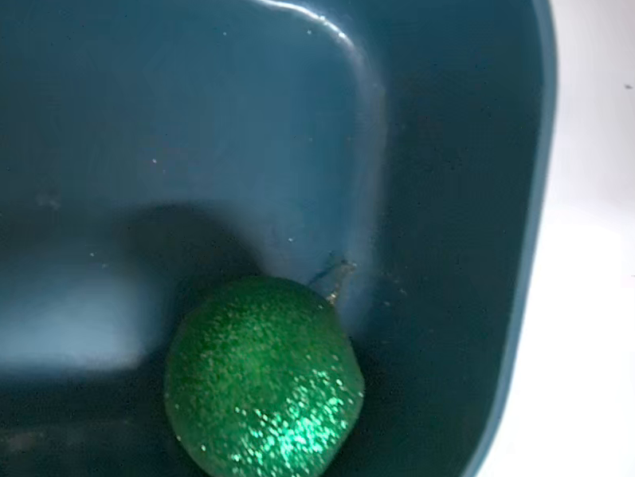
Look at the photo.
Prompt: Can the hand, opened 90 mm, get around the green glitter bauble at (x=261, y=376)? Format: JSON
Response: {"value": true}

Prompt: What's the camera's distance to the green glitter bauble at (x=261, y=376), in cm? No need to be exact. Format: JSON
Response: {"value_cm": 14}

